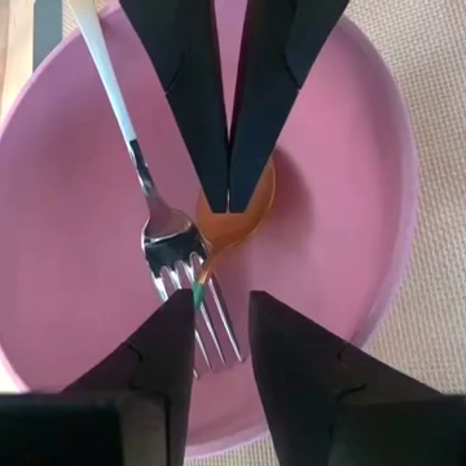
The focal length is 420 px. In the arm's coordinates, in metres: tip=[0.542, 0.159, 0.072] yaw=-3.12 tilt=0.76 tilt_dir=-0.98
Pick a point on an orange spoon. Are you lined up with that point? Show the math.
Orange spoon: at (234, 221)
Going straight down, the gripper lands at: (280, 319)
Offset right in the image ≈ -0.013 m
Offset up in the image ≈ 0.037 m
Image right, in the arm's axes = (cos(yaw), sin(yaw)) = (cos(-3.12), sin(-3.12)) = (-1.000, -0.022)
Image up, in the arm's axes = (-sin(yaw), cos(yaw)) = (0.022, -1.000)
Move = offset right × image right + offset up × image up = -0.013 × (-1.000, -0.022) + 0.037 × (0.022, -1.000) = (0.014, -0.037) m
New position = tip + move = (0.542, 0.159) + (0.014, -0.037) = (0.556, 0.122) m
Length of the move = √(0.014² + (-0.037)²) = 0.040 m
Lined up (within 0.02 m)? 0.040 ≥ 0.02, so no
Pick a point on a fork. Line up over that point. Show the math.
Fork: at (180, 246)
Going straight down, the gripper lands at: (280, 319)
Offset right in the image ≈ -0.028 m
Offset up in the image ≈ 0.026 m
Image right, in the arm's axes = (cos(yaw), sin(yaw)) = (cos(-3.12), sin(-3.12)) = (-1.000, -0.022)
Image up, in the arm's axes = (-sin(yaw), cos(yaw)) = (0.022, -1.000)
Move = offset right × image right + offset up × image up = -0.028 × (-1.000, -0.022) + 0.026 × (0.022, -1.000) = (0.029, -0.025) m
New position = tip + move = (0.542, 0.159) + (0.029, -0.025) = (0.571, 0.134) m
Length of the move = √(0.029² + (-0.025)²) = 0.038 m
Lined up before the move (within 0.02 m)? 0.038 ≥ 0.02, so no
